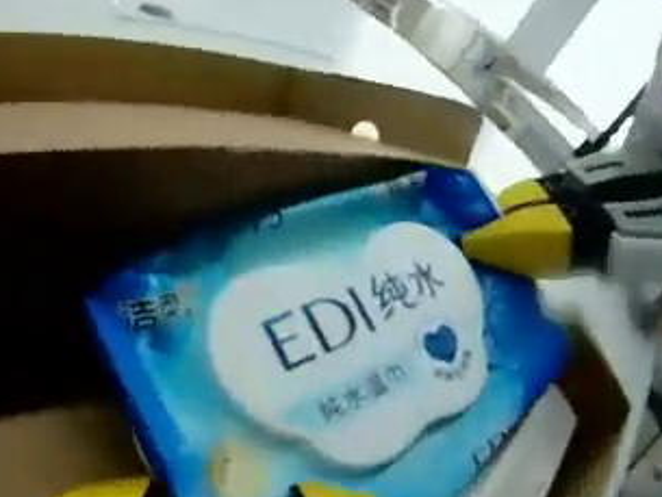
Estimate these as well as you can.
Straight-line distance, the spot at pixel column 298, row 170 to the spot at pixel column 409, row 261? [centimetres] 5.4 centimetres or so.
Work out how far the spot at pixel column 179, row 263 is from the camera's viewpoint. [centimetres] Close to 13.4 centimetres.
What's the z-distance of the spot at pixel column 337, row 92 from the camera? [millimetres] The camera is 302 millimetres from the spot at pixel column 337, row 92.
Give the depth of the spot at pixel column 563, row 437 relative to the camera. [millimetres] I'd say 177 millimetres.
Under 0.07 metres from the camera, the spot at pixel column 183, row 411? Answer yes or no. No
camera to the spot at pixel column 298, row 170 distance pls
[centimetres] 15.4 centimetres, roughly.
